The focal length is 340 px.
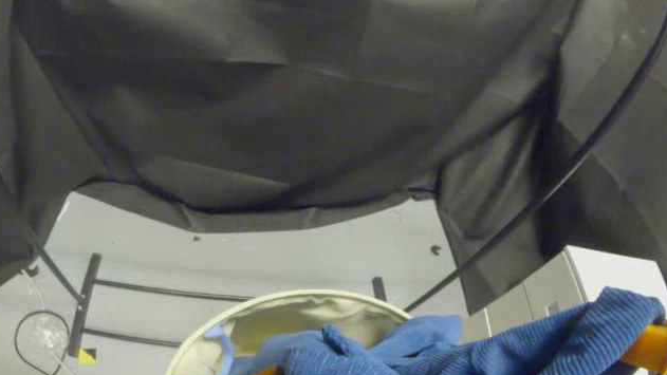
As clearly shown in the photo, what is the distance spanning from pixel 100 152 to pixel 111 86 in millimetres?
252

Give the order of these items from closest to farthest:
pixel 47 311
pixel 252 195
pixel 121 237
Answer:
pixel 47 311
pixel 121 237
pixel 252 195

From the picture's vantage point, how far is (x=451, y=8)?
2.467ft

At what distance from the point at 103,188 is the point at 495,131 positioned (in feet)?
4.399

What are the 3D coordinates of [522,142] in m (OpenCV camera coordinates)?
(0.746, -0.203, 1.160)

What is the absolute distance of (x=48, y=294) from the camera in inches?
21.99

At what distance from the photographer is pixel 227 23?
664mm

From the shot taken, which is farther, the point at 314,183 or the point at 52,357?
the point at 314,183

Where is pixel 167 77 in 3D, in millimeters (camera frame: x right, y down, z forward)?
(-398, -313, 714)

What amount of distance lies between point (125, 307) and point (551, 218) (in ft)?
4.356

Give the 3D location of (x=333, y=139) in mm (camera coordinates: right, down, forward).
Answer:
(2, -152, 941)

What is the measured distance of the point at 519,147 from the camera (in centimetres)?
117.6

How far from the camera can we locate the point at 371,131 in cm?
96.0

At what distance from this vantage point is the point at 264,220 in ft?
3.238

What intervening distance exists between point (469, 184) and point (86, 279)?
4.480 feet

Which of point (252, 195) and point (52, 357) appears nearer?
point (52, 357)

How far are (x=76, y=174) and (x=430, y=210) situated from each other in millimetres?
1279

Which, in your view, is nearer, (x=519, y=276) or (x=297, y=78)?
(x=297, y=78)

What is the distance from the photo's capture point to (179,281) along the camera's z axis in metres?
0.740

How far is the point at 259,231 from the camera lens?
94.9cm

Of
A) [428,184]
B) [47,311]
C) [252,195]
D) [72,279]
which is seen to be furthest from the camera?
[428,184]

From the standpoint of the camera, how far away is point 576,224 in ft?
2.905

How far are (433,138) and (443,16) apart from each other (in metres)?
0.453
